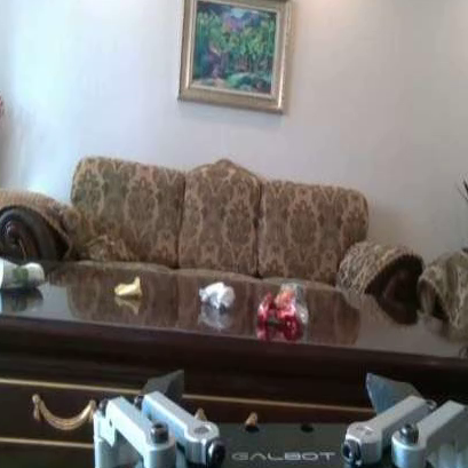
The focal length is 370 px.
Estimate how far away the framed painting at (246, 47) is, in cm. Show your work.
Real size ≈ 78.8 cm
Endpoints: (182, 43), (287, 50)
Size in pixels = √((287 - 182)² + (50 - 43)²) = 105 px
Depth = focal length × real size / size in pixels = 370 × 78.8 / 105 = 277.7 cm
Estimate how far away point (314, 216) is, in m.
2.535
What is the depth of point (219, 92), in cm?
279.6
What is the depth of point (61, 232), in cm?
196.5
